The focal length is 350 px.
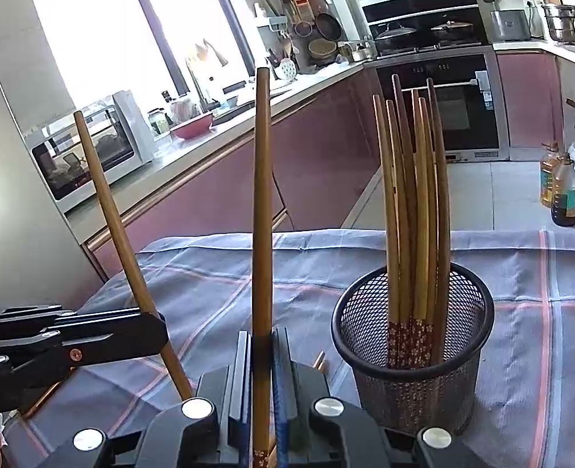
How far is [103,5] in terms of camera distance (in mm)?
1278

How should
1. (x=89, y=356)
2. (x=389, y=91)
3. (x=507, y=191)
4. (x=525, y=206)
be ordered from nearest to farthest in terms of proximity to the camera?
(x=89, y=356) → (x=525, y=206) → (x=507, y=191) → (x=389, y=91)

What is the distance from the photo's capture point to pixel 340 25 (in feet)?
7.965

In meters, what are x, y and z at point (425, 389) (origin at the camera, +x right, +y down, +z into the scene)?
(0.067, 0.071, 0.144)

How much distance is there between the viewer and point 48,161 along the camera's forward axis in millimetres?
752

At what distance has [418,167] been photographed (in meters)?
0.193

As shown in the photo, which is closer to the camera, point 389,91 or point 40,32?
point 40,32

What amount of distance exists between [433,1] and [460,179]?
129.6cm

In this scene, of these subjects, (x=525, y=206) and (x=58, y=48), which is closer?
(x=58, y=48)

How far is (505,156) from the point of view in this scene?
1946 mm

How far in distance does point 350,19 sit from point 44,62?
7.235ft

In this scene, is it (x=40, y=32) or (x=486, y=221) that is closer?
(x=40, y=32)

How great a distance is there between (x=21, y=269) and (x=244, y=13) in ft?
7.254

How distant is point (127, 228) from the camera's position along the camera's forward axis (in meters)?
0.749

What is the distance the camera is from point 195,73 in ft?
4.968

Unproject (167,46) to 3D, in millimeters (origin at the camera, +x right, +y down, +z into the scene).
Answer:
(-627, -1031, 1629)

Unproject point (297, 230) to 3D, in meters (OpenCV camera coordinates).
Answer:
(0.040, -0.012, 1.378)

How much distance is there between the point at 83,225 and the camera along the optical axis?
0.672m

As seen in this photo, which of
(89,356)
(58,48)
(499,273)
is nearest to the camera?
(89,356)

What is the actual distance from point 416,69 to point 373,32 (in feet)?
1.913

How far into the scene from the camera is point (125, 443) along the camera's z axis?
64mm

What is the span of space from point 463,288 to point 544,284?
5.67 inches

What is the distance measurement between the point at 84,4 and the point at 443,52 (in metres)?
1.993
